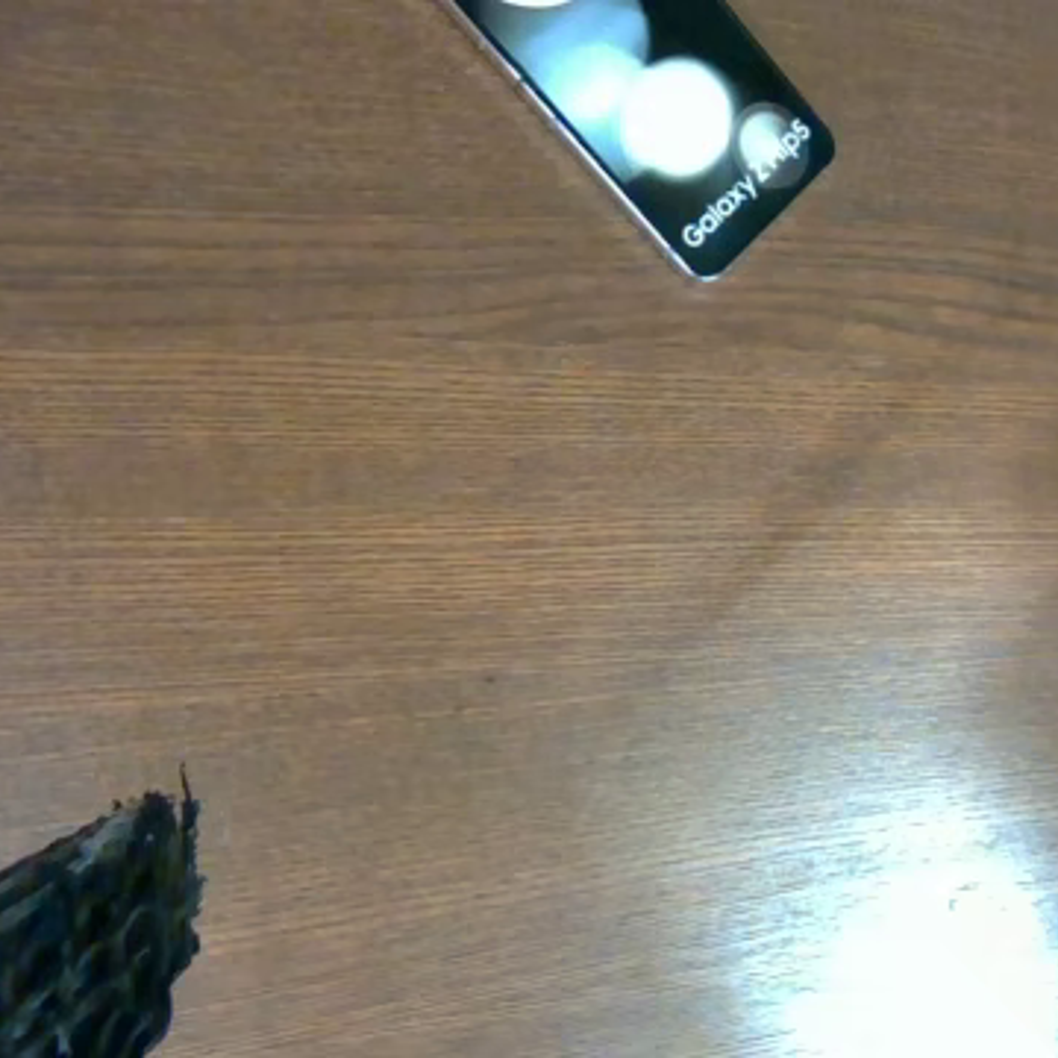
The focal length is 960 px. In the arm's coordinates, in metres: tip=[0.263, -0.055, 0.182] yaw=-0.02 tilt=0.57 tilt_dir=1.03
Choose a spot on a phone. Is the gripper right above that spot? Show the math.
Phone: at (650, 77)
Spot straight below the gripper: (447, 663)
Offset right in the image ≈ 0.057 m
Offset up in the image ≈ 0.180 m
Image right, in the arm's axes = (cos(yaw), sin(yaw)) = (cos(-0.02), sin(-0.02)) = (1.000, -0.020)
Image up, in the arm's axes = (-sin(yaw), cos(yaw)) = (0.020, 1.000)
Move = offset right × image right + offset up × image up = 0.057 × (1.000, -0.020) + 0.180 × (0.020, 1.000) = (0.061, 0.179) m
Target = tip + move = (0.263, -0.055) + (0.061, 0.179) = (0.324, 0.124) m
Length of the move = √(0.061² + 0.179²) = 0.189 m
Lined up (within 0.02 m)? 0.189 ≥ 0.02, so no
